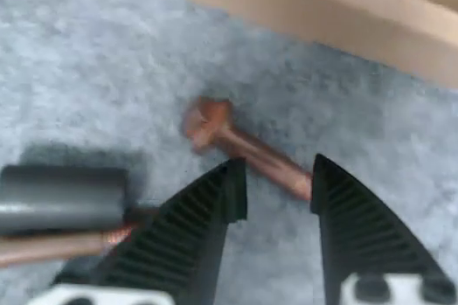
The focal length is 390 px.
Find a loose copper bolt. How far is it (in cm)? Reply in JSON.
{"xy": [228, 138], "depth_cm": 12.8}
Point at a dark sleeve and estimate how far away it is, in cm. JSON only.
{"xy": [62, 197], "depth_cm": 11.3}
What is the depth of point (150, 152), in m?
0.13
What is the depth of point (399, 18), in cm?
7.6
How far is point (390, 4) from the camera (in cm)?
7.5
